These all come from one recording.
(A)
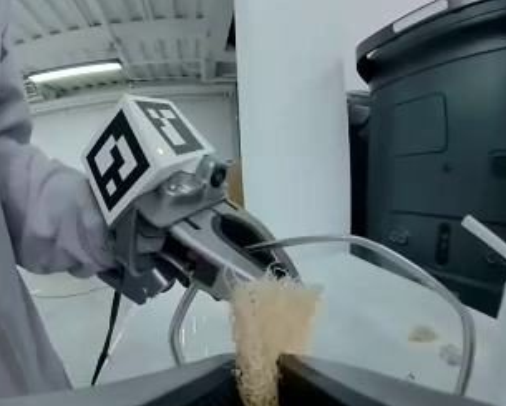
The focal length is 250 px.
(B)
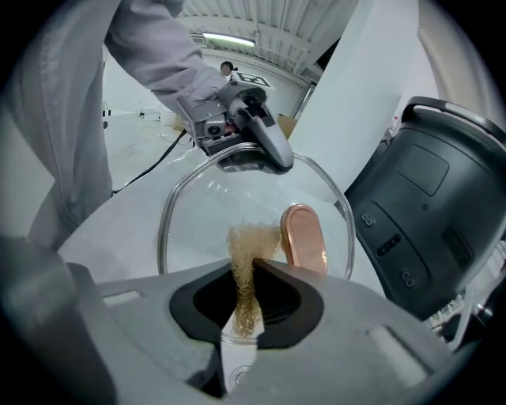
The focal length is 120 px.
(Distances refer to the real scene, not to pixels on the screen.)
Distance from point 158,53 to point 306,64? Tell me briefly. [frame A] 310.1 centimetres
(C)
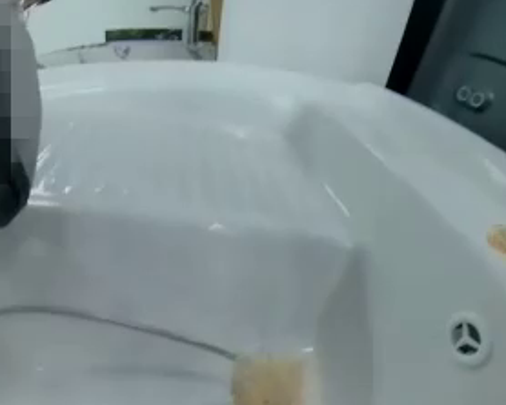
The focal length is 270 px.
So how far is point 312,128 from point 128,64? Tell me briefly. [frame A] They're about 337.2 centimetres apart.
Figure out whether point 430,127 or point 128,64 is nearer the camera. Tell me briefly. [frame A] Point 430,127 is in front.
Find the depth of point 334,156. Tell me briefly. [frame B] Looks like 32.8 centimetres.
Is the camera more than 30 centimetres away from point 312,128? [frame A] yes
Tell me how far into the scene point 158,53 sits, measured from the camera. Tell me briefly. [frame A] Roughly 290.4 centimetres.
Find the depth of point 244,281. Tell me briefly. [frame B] It's about 9.0 centimetres away.
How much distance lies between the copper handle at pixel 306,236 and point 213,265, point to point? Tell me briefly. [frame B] Around 8.0 centimetres.
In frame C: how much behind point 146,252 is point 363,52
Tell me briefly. By about 22.9 centimetres.
